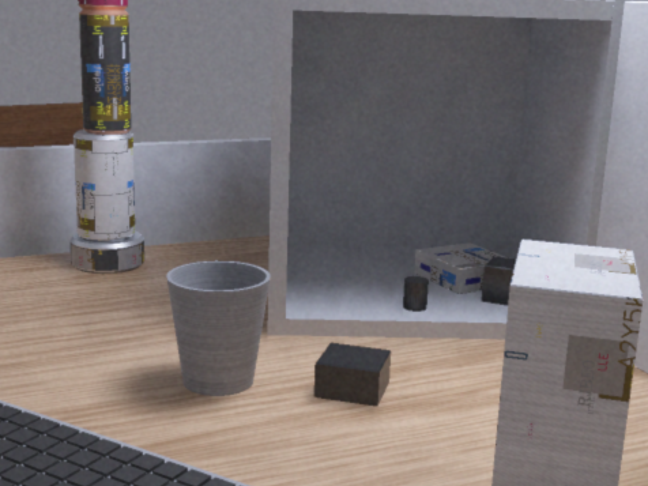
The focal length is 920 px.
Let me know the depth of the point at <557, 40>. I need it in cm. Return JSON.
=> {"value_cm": 98.0}
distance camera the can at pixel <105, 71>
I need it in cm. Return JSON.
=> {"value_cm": 100.2}
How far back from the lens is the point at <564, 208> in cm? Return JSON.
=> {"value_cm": 94.2}
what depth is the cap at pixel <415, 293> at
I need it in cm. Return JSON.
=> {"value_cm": 90.7}
